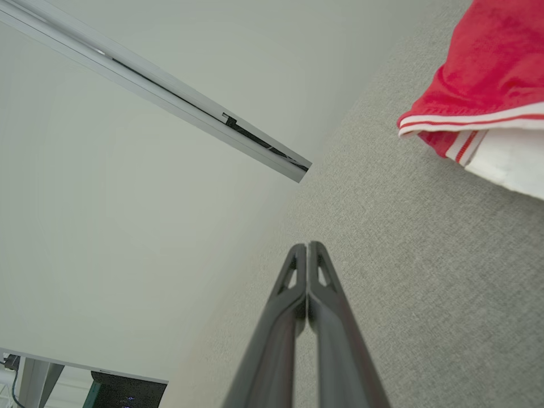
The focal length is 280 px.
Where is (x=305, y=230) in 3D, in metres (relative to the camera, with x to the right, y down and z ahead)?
(0.041, 0.032, 0.343)

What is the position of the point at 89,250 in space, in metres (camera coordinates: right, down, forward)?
(-0.479, 0.125, 0.785)

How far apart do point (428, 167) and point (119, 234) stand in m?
0.776

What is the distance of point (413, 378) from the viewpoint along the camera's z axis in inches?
5.33

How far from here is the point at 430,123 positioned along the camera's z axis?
0.524 feet

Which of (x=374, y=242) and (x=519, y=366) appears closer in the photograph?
(x=519, y=366)

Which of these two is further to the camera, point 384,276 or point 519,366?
point 384,276

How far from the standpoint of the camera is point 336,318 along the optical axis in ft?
0.222

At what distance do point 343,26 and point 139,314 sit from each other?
0.945 metres

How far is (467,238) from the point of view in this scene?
0.146 meters

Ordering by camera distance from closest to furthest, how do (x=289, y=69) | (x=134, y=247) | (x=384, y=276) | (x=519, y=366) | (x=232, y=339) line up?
(x=519, y=366)
(x=384, y=276)
(x=232, y=339)
(x=289, y=69)
(x=134, y=247)

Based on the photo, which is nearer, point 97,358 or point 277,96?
point 277,96

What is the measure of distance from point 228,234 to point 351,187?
1.829 feet

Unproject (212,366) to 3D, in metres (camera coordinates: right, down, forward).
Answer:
(-0.083, 0.228, 0.387)

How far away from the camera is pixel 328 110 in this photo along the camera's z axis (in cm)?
68.4

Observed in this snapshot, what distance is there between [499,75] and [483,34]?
2.5cm

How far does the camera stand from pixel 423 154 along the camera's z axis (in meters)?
0.209

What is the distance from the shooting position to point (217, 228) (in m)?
0.784

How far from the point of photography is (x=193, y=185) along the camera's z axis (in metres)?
0.736

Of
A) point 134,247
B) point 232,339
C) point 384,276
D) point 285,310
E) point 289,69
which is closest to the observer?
point 285,310

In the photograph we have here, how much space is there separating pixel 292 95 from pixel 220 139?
0.196m

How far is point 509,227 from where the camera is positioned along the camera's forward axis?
13.0 centimetres
